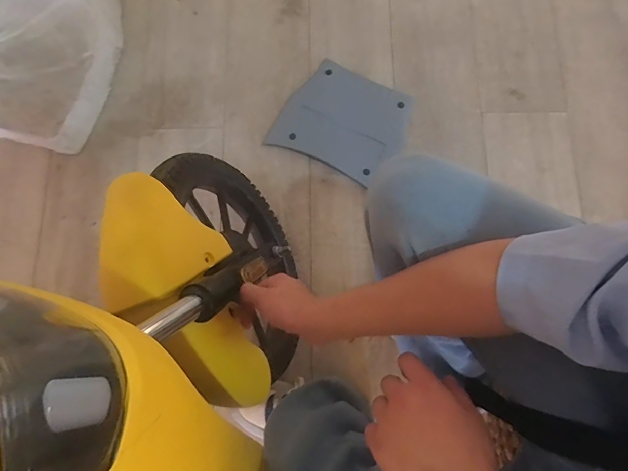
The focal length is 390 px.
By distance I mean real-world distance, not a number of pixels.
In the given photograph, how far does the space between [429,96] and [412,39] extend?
6.78 inches

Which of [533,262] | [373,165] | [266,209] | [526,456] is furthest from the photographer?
[373,165]

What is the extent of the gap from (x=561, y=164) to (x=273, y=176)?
25.33 inches

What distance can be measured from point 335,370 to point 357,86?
0.630 meters

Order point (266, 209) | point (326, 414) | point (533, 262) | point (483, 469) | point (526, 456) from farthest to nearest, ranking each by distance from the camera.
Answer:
point (266, 209), point (326, 414), point (526, 456), point (533, 262), point (483, 469)

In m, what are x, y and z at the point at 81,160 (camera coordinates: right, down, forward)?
(-0.527, -0.171, 0.875)

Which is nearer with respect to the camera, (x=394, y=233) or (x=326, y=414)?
(x=394, y=233)

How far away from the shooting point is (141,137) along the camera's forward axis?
884 millimetres

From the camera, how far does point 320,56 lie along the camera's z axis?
3.055 ft

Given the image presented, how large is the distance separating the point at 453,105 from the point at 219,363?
782 millimetres

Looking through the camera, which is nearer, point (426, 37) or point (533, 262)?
point (533, 262)

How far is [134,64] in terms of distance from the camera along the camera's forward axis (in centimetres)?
91.0

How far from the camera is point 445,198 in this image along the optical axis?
0.388 m

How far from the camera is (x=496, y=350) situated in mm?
388

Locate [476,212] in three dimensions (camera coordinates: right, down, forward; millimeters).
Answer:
(161, -22, 381)

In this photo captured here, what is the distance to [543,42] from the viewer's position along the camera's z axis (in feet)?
3.080

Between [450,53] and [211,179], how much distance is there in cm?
69.1

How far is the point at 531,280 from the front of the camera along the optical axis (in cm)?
30.7

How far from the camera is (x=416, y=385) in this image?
331mm

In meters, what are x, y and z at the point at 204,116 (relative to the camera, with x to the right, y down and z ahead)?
(-0.254, -0.277, 0.896)

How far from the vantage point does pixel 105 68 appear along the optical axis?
870 millimetres

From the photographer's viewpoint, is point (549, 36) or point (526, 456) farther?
point (549, 36)

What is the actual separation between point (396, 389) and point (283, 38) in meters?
0.862
